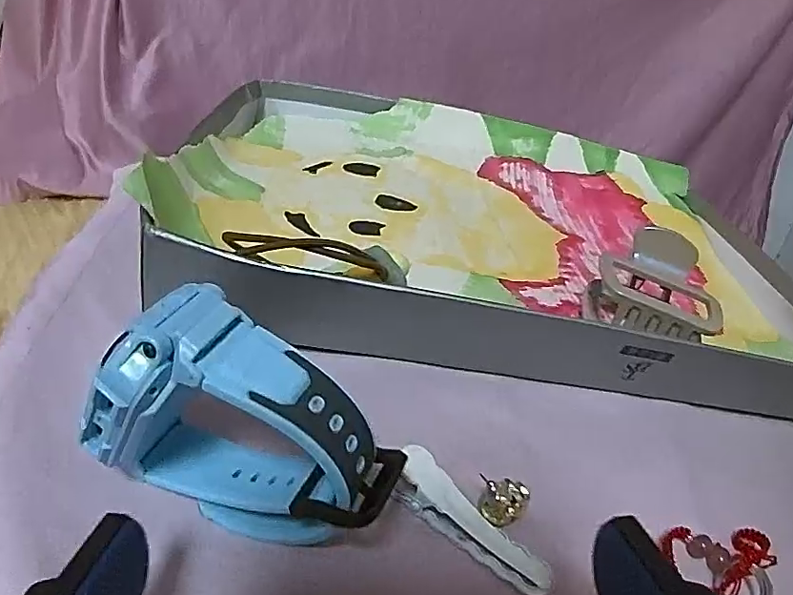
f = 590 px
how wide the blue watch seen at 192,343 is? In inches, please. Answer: 2.6 in
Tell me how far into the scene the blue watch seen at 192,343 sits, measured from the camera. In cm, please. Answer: 12.0 cm
